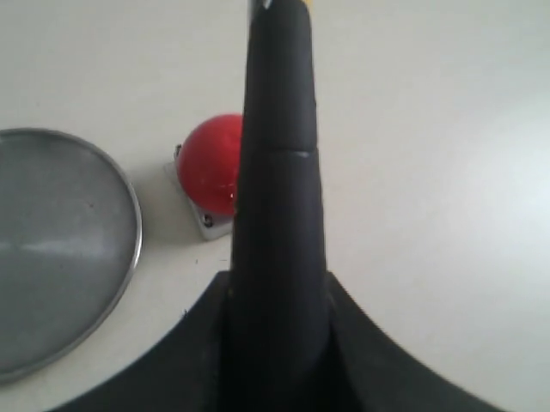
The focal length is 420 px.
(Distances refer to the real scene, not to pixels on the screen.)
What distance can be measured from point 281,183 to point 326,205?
309 millimetres

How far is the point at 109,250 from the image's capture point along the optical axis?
1.143 feet

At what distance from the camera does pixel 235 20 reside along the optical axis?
1.575 feet

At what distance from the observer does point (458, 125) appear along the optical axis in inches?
17.80

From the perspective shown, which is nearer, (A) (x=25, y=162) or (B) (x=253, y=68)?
(B) (x=253, y=68)

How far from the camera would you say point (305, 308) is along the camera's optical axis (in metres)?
0.081

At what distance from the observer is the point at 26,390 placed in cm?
30.3

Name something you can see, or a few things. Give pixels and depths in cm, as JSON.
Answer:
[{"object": "red button", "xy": [209, 160], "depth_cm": 32.6}, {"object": "plate", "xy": [59, 257], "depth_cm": 34.4}, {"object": "handle", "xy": [279, 164], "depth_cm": 9.1}]

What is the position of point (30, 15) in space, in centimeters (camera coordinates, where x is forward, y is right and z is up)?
(44.5, -25.3, 17.8)

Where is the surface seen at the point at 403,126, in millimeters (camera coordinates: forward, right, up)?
(443, 136, 63)

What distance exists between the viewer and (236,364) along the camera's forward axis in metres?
0.073

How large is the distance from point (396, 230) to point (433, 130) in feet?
0.413

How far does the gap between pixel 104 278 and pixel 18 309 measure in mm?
64

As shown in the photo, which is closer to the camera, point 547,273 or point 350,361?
point 350,361

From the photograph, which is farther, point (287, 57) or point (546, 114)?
point (546, 114)

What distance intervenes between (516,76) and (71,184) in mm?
487

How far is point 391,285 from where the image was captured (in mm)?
368

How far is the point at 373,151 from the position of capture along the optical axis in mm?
426
